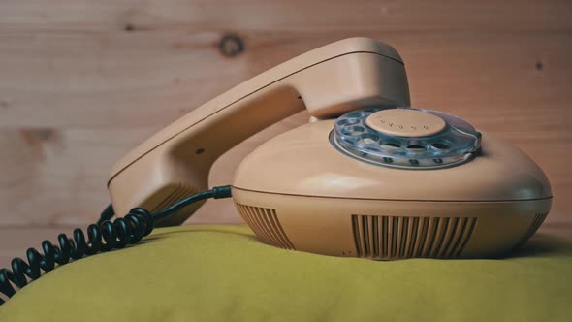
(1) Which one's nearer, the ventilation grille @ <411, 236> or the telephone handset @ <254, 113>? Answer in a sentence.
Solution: I'd say the ventilation grille.
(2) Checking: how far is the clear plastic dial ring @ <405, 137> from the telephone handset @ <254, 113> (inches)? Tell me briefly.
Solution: 6.0 inches or so.
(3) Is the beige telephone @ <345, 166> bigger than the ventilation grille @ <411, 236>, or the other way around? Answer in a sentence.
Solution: That would be the beige telephone.
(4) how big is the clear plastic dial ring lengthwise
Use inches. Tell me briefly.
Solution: Around 2.9 inches long.
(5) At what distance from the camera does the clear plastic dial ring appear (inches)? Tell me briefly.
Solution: Depth: 18.6 inches.
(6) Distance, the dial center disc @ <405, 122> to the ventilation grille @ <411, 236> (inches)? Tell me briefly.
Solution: roughly 2.5 inches
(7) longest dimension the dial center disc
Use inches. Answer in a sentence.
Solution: My estimate is 1.6 inches.
